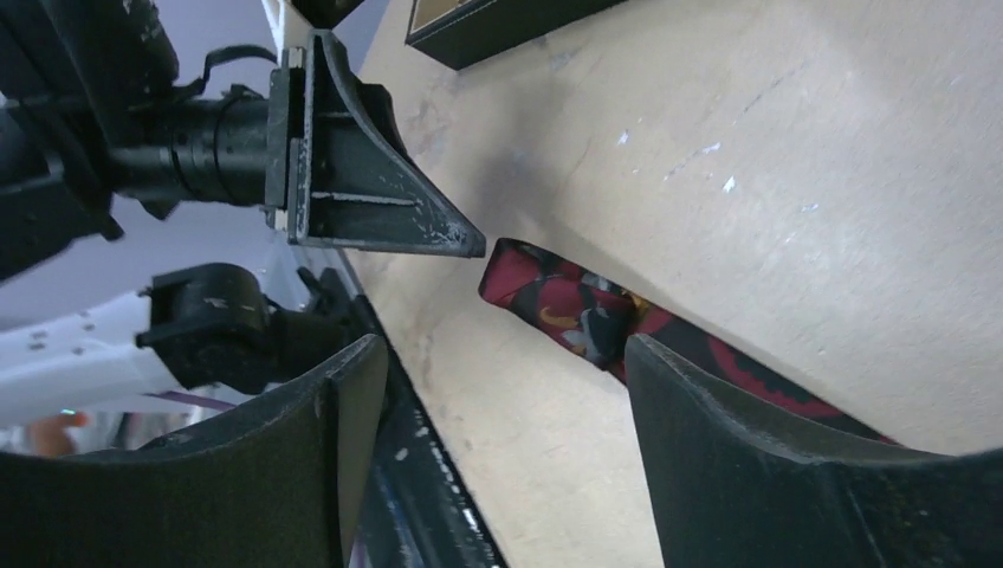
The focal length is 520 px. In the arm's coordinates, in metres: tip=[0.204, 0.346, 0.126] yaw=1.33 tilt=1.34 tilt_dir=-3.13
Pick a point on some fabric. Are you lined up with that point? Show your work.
Fabric: pixel (562, 298)
Where the gripper would land, going straight down: (699, 385)
Offset right in the image ≈ -0.048 m
Offset up in the image ≈ 0.043 m
Image right, in the arm's axes = (cos(yaw), sin(yaw)) = (cos(1.33), sin(1.33)) = (0.238, 0.971)
Image up, in the arm's axes = (-sin(yaw), cos(yaw)) = (-0.971, 0.238)
Move = offset right × image right + offset up × image up = -0.048 × (0.238, 0.971) + 0.043 × (-0.971, 0.238) = (-0.053, -0.036) m
Target = tip + move = (0.204, 0.346) + (-0.053, -0.036) = (0.151, 0.310) m
Distance to move = √((-0.053)² + (-0.036)²) = 0.064 m
Lined up (within 0.02 m)? 0.064 ≥ 0.02, so no
